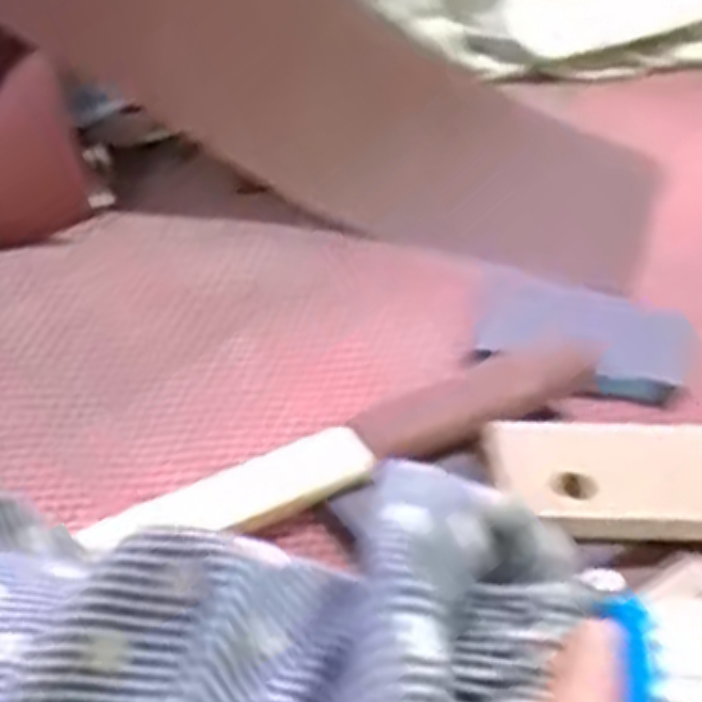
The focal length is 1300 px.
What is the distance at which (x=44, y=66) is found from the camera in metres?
0.63

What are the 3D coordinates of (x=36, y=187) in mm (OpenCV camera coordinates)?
(-156, -81, 643)

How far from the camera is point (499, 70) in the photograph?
777mm

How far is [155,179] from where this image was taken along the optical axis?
0.70 meters

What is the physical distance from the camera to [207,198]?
2.330 ft

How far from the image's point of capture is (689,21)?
2.611 feet

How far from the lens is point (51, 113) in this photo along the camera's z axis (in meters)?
0.64

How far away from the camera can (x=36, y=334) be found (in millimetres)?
615

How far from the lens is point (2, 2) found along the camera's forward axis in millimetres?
719

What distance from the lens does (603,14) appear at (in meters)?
0.80

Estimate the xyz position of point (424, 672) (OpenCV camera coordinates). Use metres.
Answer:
(0.008, 0.034, 0.138)
